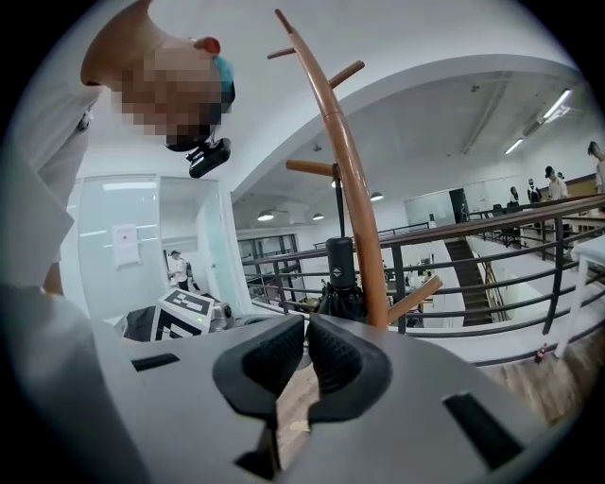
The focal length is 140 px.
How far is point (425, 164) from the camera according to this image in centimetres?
368.2

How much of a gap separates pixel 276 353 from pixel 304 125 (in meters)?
1.707

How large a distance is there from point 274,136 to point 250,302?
104.84 inches

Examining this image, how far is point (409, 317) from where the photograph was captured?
985 millimetres

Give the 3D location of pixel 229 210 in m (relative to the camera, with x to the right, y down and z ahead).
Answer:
(-1.301, -0.534, 2.291)

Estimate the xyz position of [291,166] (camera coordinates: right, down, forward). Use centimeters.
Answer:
(-2.2, -13.1, 23.5)

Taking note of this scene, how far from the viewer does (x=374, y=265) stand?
0.527 feet

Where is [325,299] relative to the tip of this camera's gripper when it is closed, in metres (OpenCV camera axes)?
(0.034, 0.021, 0.065)

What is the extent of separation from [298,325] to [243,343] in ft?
0.141

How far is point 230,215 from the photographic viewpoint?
2296 millimetres

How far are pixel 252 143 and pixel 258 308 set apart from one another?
9.398 feet

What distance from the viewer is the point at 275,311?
2320 mm

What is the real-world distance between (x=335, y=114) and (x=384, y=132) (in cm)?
397.1

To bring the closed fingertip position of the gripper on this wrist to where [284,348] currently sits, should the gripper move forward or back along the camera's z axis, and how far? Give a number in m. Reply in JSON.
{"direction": "back", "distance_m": 0.029}

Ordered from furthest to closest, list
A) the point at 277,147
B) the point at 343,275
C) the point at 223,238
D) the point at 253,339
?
the point at 223,238
the point at 277,147
the point at 343,275
the point at 253,339

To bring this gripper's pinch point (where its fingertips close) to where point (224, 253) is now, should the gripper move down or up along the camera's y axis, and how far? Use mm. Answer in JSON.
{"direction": "down", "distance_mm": 172}

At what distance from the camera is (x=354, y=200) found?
6.89 inches

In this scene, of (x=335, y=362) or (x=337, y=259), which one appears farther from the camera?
(x=337, y=259)

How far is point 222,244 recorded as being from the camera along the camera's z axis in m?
2.314

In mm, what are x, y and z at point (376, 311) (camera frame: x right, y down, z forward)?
(86, 83, 148)

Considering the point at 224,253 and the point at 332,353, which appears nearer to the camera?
the point at 332,353

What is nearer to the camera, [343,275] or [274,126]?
[343,275]

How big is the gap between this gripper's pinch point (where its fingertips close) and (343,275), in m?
0.085

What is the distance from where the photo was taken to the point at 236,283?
226.3 cm

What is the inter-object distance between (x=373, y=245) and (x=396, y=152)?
4.952 meters

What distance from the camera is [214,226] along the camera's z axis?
2.498 meters

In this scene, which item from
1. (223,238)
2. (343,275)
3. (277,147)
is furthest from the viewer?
(223,238)
